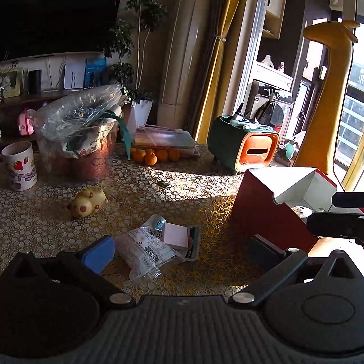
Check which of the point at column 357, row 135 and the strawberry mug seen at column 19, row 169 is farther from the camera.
Looks like the point at column 357, row 135.
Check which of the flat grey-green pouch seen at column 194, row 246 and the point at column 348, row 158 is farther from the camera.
Looks like the point at column 348, row 158.
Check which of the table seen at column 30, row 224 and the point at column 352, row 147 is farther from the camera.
Looks like the point at column 352, row 147.
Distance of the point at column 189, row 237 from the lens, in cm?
About 35.3 cm from the camera.
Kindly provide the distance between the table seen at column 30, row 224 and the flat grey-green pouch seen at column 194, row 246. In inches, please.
Roughly 12.3 in in a straight line.
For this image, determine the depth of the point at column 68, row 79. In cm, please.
Depth: 154.4 cm.
